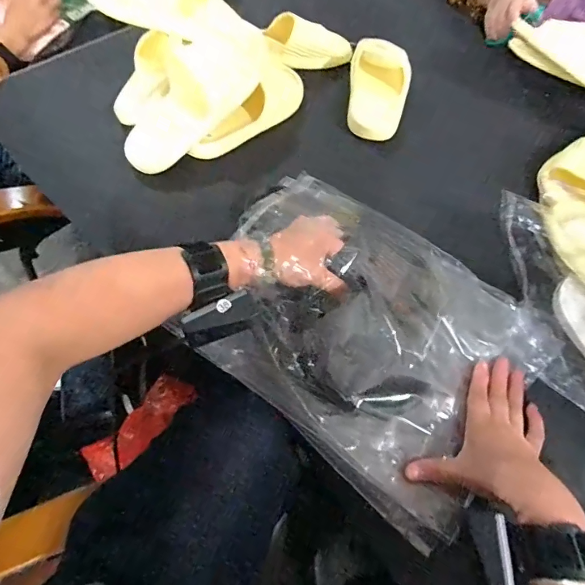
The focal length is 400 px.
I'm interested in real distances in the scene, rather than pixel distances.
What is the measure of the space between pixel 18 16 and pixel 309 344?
0.874 m

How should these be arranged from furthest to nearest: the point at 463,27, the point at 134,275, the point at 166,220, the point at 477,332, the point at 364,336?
the point at 463,27 → the point at 166,220 → the point at 477,332 → the point at 364,336 → the point at 134,275

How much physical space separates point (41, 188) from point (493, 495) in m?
0.816

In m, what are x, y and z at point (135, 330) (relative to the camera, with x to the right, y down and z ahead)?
(-0.143, 0.035, 0.364)

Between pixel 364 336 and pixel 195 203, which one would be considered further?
pixel 195 203

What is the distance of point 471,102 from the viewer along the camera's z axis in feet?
2.362

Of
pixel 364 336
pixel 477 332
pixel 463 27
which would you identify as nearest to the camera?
pixel 364 336

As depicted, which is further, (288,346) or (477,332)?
(477,332)

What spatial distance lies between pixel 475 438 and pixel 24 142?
81.2 cm

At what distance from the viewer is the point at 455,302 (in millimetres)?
482

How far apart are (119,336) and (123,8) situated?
1.570 feet

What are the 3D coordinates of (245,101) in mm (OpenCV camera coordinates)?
(-70, -283, 590)

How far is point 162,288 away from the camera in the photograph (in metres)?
0.374

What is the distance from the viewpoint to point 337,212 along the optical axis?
1.617 feet

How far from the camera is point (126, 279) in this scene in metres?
0.340

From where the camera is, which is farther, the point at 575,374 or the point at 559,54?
the point at 559,54

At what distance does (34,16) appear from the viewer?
0.781 metres

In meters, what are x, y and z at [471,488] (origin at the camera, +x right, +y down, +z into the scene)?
(0.168, 0.183, 0.372)

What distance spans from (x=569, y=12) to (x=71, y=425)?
4.060ft

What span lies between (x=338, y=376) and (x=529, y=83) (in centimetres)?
68.7

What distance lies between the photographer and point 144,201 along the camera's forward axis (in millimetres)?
583

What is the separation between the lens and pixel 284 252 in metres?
0.411

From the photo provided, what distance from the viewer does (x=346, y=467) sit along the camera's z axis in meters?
0.404
